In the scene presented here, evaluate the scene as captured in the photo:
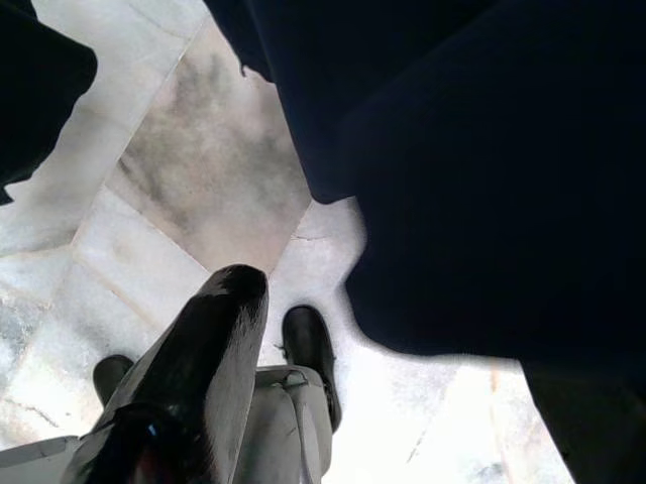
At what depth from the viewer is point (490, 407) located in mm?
605

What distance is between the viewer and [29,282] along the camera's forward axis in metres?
0.619

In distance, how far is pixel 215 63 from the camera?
0.613 metres

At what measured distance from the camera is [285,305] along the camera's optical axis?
2.015 ft

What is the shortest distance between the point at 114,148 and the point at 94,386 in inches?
14.05

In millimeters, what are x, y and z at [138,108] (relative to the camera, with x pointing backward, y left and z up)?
(-618, 279, 193)

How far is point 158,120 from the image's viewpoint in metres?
0.617

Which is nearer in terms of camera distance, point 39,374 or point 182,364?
point 182,364

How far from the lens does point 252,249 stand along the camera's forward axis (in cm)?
61.4

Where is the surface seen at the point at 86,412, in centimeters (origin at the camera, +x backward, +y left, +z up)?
(-61.7, 35.9, -27.0)

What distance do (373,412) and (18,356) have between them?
0.546 meters

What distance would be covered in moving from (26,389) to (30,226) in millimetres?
249

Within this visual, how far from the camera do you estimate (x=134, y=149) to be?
619mm

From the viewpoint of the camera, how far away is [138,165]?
0.618 m

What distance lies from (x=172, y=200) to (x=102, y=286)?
16.9 centimetres

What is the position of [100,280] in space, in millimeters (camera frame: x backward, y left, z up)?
(-617, 337, -68)

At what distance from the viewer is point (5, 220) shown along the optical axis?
2.039ft

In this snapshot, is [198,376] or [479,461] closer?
[198,376]

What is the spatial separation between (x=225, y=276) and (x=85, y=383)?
2.181 feet

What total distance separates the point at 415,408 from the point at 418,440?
4.8cm
